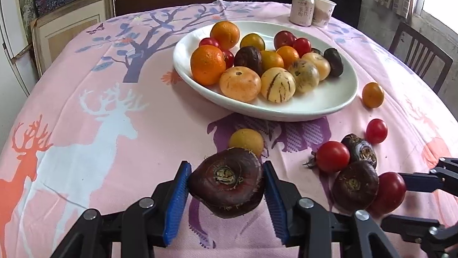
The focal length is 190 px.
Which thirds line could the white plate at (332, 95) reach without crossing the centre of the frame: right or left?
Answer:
right
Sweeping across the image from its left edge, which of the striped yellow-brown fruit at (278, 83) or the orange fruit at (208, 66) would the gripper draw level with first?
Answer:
the orange fruit
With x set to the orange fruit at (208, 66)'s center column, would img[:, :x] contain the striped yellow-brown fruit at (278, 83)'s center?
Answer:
no
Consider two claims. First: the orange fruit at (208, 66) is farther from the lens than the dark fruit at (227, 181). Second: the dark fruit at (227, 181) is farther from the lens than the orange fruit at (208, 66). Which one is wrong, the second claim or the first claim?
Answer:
the second claim
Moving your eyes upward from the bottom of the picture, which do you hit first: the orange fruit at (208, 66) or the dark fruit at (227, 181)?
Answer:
the dark fruit
